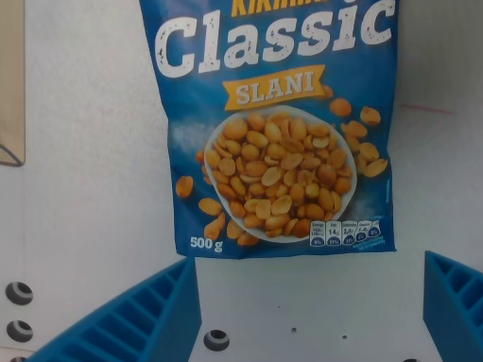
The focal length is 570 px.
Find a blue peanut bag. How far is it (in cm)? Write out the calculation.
Pixel: (276, 83)
Endpoints: (169, 126), (389, 126)
Size in pixels = 389 - 169 = 220 px
Physical size: about 12.1 cm
Distance from the camera = focal length * physical size / size in pixels = 570 * 12.1 / 220 = 31.4 cm
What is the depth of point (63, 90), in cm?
33.7
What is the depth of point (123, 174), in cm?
35.9
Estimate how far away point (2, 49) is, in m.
0.327
